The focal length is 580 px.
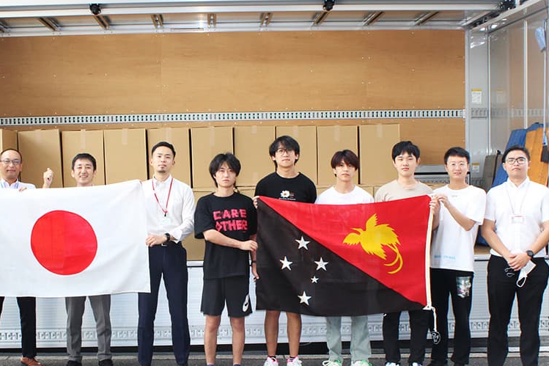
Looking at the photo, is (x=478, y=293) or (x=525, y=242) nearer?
(x=525, y=242)

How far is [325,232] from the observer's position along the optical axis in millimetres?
4646

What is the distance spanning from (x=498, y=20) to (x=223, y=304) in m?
4.26

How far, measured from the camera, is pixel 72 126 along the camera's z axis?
6.56 m

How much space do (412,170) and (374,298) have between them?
1048mm

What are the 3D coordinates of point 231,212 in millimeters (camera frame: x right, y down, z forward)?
(-332, 228, 4511)

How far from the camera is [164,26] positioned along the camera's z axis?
657cm

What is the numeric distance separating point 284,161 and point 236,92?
90.4 inches

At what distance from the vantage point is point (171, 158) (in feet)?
15.5

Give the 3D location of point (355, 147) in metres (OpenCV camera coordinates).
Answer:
(0.88, -0.38, 6.34)

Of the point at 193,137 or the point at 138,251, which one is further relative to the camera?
the point at 193,137

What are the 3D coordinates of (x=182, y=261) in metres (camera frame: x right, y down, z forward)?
(-0.75, 0.64, 4.70)

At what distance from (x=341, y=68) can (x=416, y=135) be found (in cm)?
116

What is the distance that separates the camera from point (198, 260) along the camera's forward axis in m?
5.72

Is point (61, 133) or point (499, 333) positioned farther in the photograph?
point (61, 133)

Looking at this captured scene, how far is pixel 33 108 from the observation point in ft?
21.4

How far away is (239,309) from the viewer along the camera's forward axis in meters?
4.50

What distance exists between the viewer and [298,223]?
4.62m

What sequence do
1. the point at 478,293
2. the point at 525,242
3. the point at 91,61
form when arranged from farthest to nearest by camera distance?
the point at 91,61 > the point at 478,293 > the point at 525,242

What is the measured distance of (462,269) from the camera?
454 cm

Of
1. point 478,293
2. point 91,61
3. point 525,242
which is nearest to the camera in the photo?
point 525,242

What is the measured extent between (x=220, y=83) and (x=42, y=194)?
2592mm

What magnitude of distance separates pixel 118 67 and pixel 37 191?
228 cm
